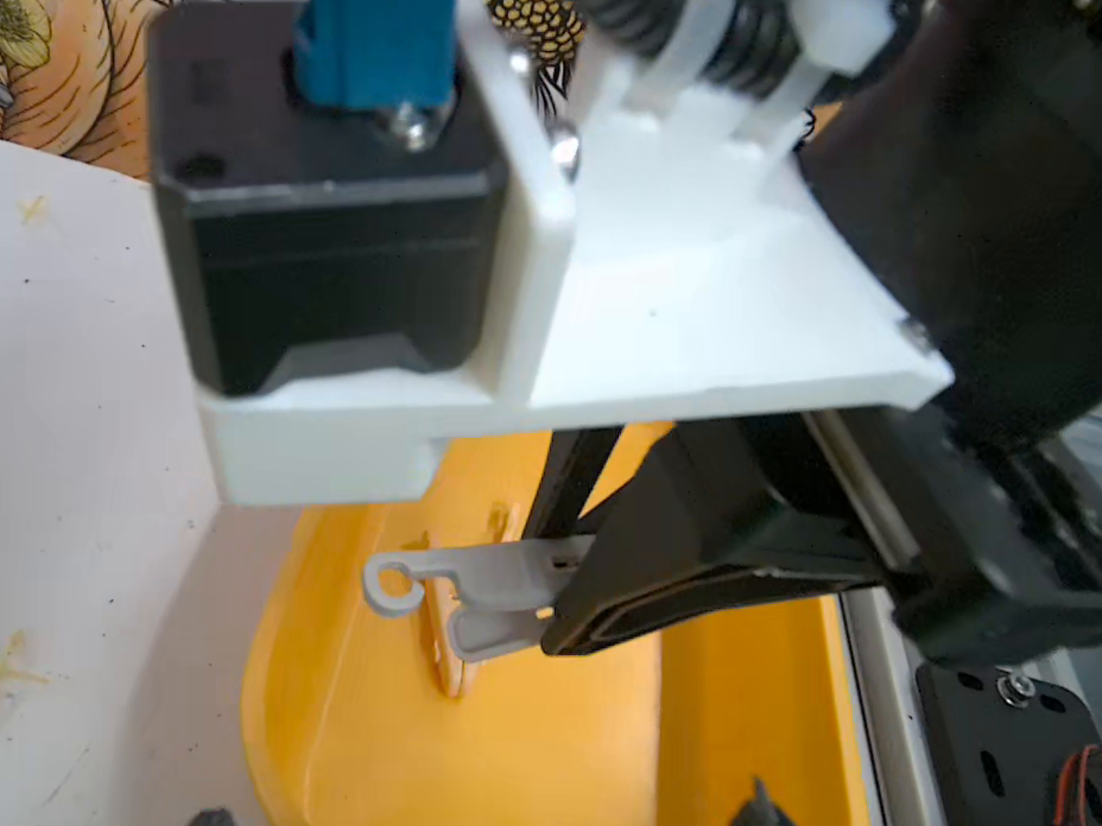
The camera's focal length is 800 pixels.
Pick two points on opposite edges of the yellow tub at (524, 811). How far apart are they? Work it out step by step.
Actual size ≈ 16.4 cm
Edges: (257, 634), (859, 775)
Size in pixels = √((859 - 257)² + (775 - 634)²) = 618 px
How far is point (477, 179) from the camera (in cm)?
7.4
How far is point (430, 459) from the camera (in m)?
0.10
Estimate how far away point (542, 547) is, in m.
0.18
